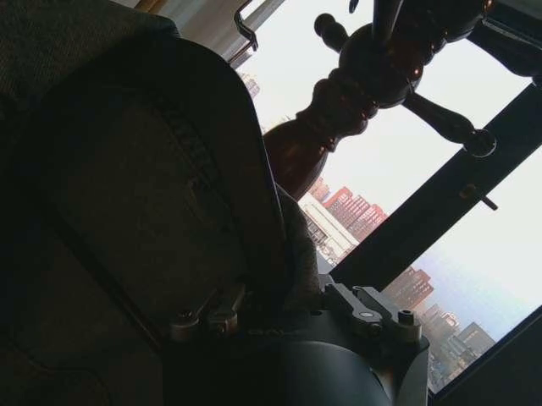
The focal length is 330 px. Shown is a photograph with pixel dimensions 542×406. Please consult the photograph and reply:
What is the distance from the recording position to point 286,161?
1.131 feet

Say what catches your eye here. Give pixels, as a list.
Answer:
- dark jacket (127,211)
- coat stand (356,77)
